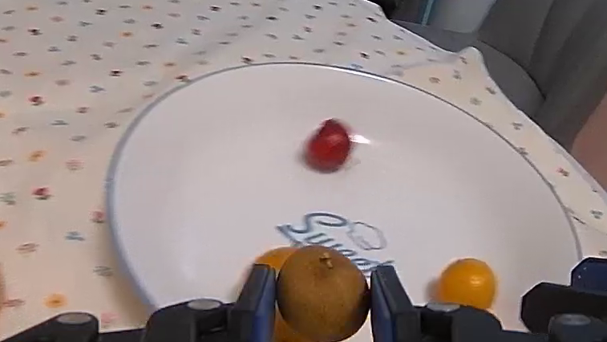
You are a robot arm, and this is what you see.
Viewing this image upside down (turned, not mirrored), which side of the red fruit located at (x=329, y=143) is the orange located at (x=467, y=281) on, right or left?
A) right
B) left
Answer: B
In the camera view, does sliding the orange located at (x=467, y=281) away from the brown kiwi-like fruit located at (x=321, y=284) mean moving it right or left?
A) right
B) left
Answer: A
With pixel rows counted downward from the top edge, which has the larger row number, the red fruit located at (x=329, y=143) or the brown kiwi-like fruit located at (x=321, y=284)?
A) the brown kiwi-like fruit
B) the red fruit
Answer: A
